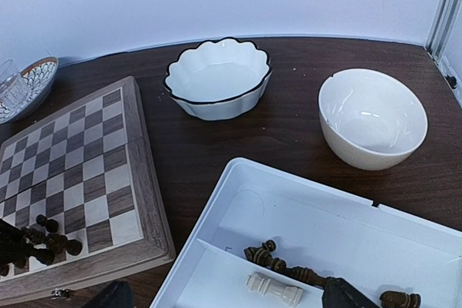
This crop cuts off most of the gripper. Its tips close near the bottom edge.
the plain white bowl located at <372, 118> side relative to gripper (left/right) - right
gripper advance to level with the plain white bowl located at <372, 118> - 20.0 cm
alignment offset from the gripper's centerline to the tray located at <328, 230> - 9.6 cm right, 6.4 cm down
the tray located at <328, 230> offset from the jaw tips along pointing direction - 11.7 cm
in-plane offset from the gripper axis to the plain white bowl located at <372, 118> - 17.0 cm right, 2.3 cm up
